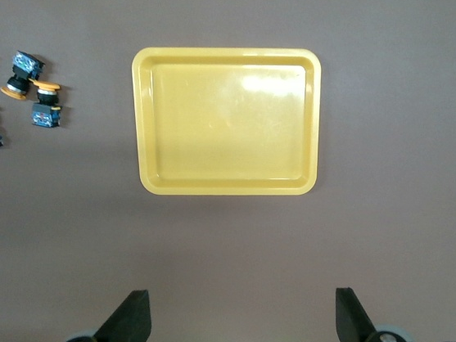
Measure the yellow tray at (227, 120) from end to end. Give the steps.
Physical size ≈ 33.1 cm
Edge pixels: (136, 121), (318, 121)
Size in pixels = 318 − 136 = 182 px
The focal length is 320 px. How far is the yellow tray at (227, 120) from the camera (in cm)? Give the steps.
Depth = focal length × physical size ÷ size in pixels = 320 × 33.1 ÷ 182 = 58.2 cm
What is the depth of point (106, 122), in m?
0.599
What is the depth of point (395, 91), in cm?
59.3
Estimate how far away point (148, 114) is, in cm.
58.5
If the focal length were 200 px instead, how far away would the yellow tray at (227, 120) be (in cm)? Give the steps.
Depth = focal length × physical size ÷ size in pixels = 200 × 33.1 ÷ 182 = 36.4 cm
